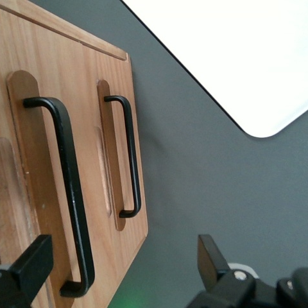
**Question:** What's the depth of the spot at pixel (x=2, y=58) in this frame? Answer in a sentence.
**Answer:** In camera coordinates, the spot at pixel (x=2, y=58) has a depth of 16.7 cm.

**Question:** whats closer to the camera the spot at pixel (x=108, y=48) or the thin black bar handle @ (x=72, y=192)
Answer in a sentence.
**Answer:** Depth-wise, of the spot at pixel (x=108, y=48) and the thin black bar handle @ (x=72, y=192), the nearer is the thin black bar handle @ (x=72, y=192).

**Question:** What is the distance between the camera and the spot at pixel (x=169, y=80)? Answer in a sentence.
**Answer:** The estimated depth of the spot at pixel (x=169, y=80) from the camera is 42.4 cm.

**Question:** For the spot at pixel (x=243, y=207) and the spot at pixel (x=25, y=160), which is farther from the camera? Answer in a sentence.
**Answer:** In terms of distance to the camera, between the spot at pixel (x=243, y=207) and the spot at pixel (x=25, y=160) the larger belongs to the spot at pixel (x=243, y=207).

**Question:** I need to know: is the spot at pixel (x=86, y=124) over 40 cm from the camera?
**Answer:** No

